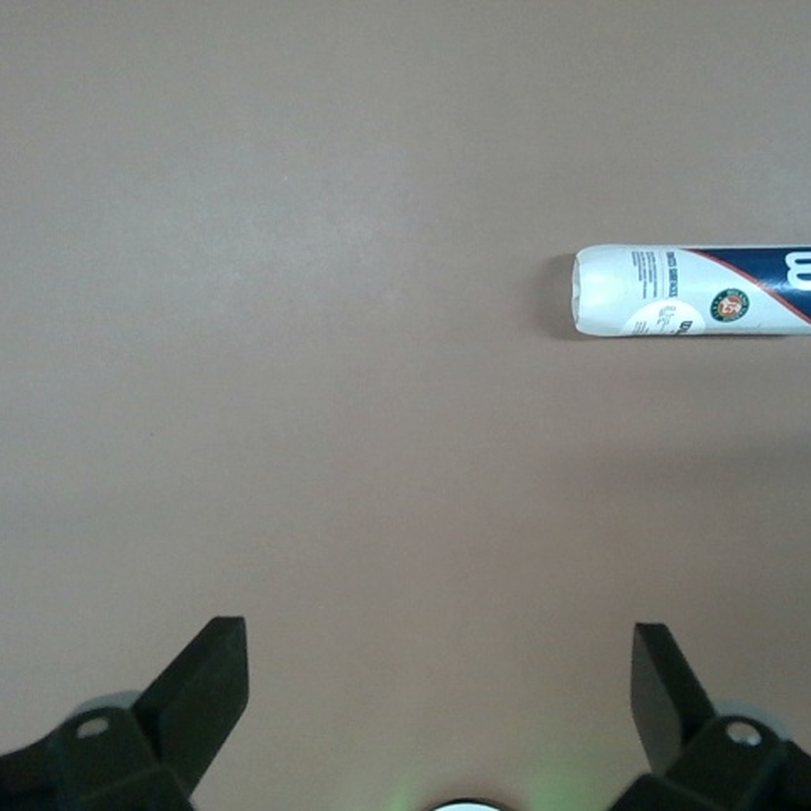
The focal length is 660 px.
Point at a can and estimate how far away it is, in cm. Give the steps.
Position in the image: (632, 288)
Edges: (711, 248), (712, 334)
Size in pixels = sqrt((712 - 711)**2 + (334 - 248)**2) = 86 px
Real size ~ 6.9 cm
Distance = focal length * real size / size in pixels = 660 * 6.9 / 86 = 53.0 cm
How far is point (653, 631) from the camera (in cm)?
14.3
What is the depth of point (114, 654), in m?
0.665
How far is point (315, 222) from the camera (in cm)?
58.2
